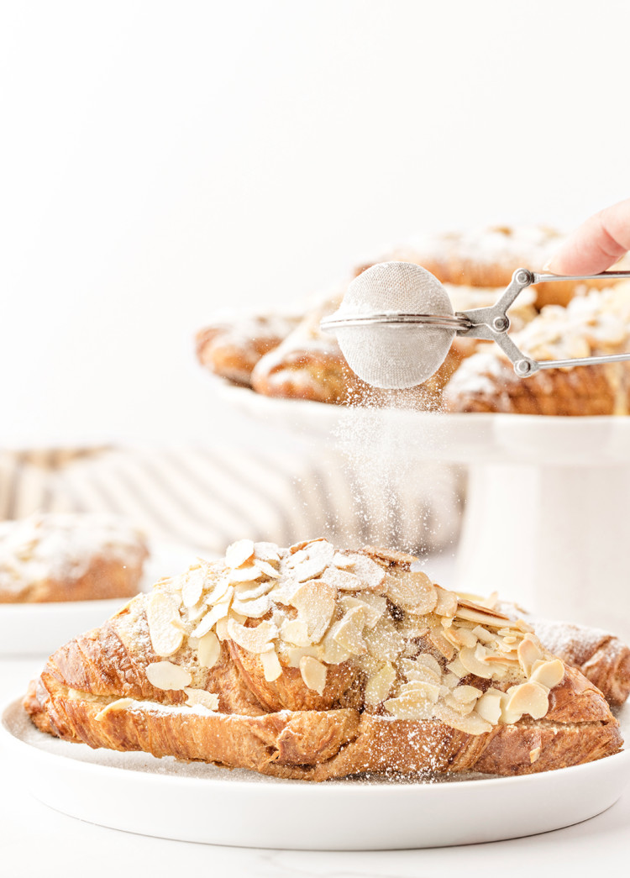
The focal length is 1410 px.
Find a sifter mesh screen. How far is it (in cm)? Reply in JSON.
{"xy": [390, 339], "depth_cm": 44.5}
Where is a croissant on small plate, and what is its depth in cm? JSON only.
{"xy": [322, 675], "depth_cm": 40.5}
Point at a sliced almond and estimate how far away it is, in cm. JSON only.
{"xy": [164, 623], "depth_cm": 42.3}
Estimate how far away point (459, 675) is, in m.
0.413
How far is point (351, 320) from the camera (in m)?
0.446
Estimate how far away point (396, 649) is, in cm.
41.5
